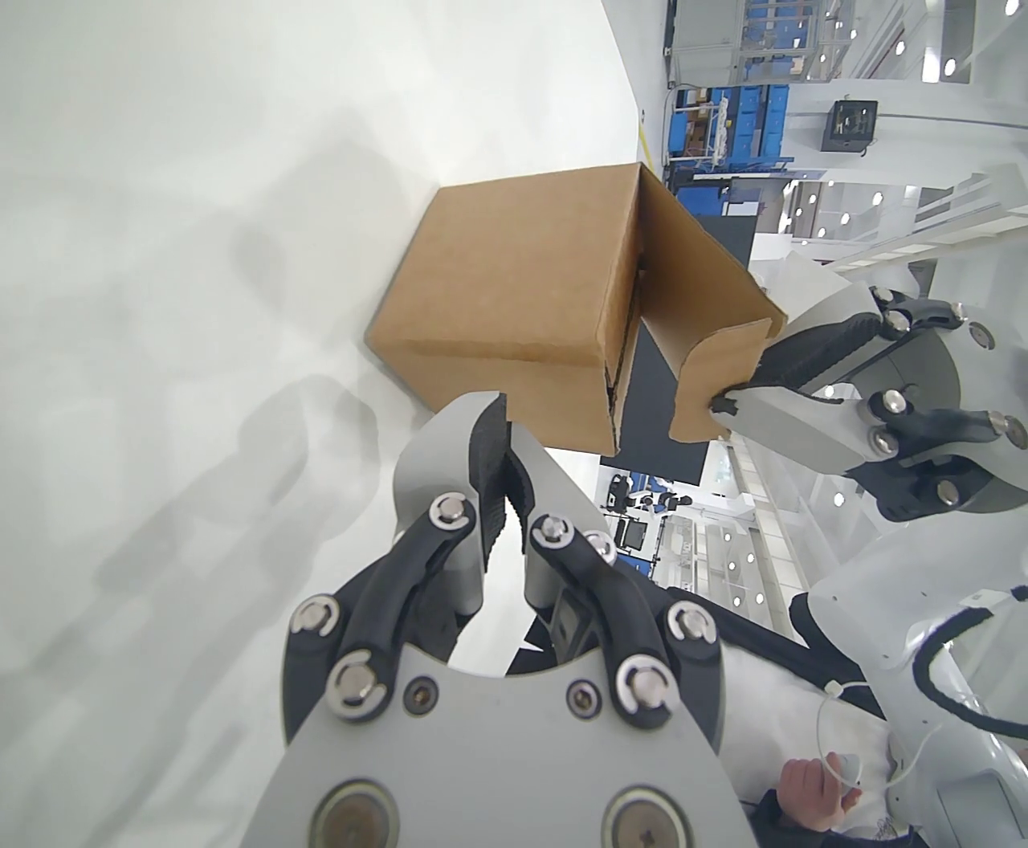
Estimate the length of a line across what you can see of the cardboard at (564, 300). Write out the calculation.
Actual span ≈ 13.2 cm
Endpoints: (417, 229), (735, 384)
Span in pixels = sqrt((735 - 417)^2 + (384 - 229)^2) = 354 px
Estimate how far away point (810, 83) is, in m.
4.828
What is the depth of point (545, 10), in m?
0.217
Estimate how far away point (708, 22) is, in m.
4.081
